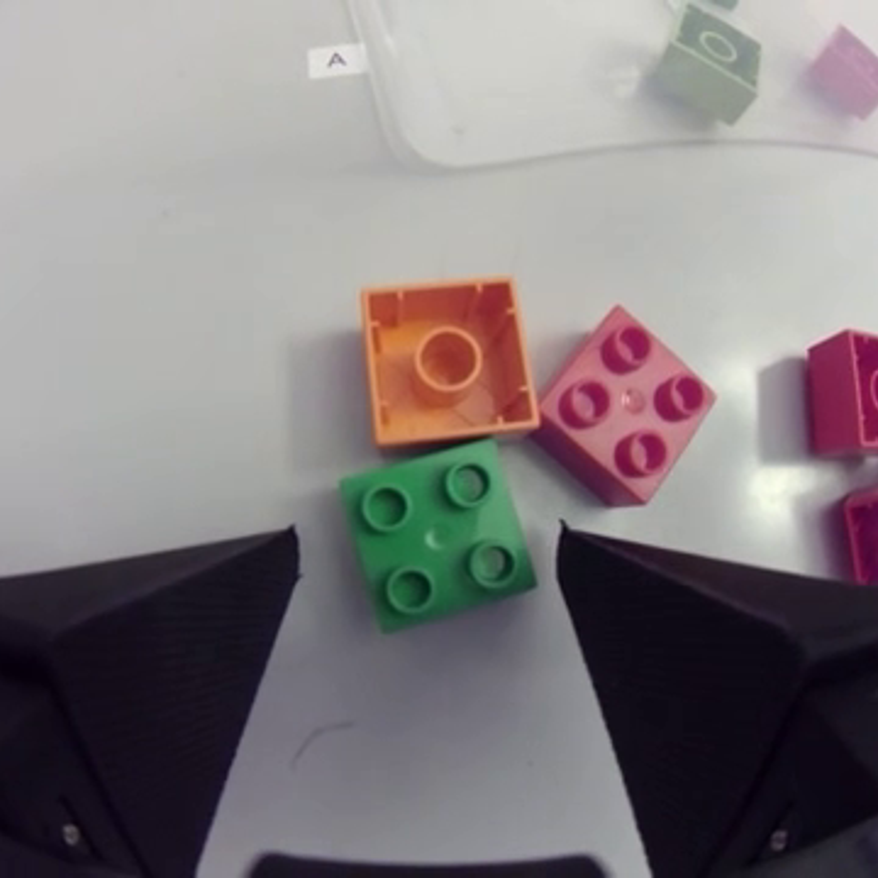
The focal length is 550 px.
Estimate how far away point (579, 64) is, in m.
0.153
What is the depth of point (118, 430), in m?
0.122
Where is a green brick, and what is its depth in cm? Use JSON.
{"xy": [435, 530], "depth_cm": 10.2}
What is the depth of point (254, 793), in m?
0.105
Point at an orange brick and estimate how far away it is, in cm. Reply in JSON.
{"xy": [447, 359], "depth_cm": 11.2}
